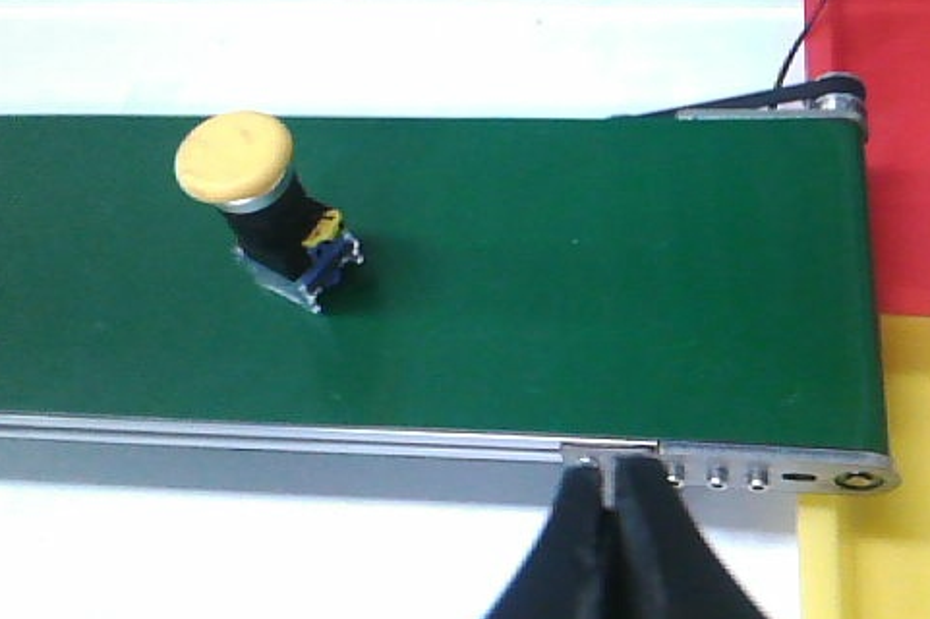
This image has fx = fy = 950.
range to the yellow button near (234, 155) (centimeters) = 31.1
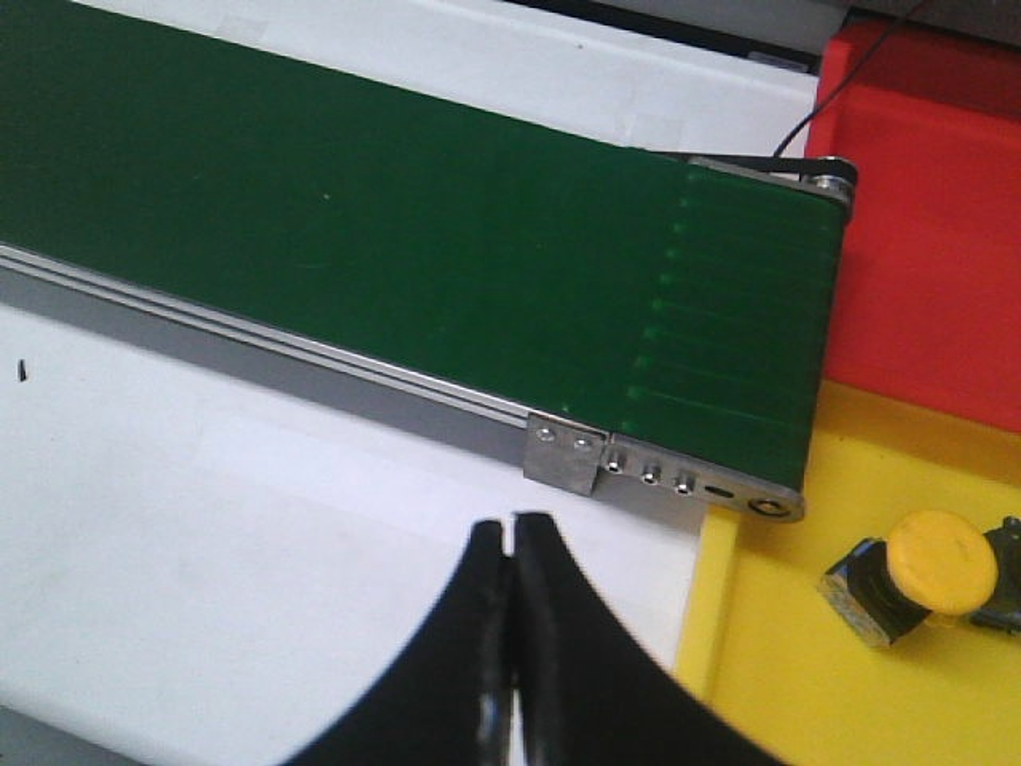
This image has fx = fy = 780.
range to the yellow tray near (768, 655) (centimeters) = 34.3
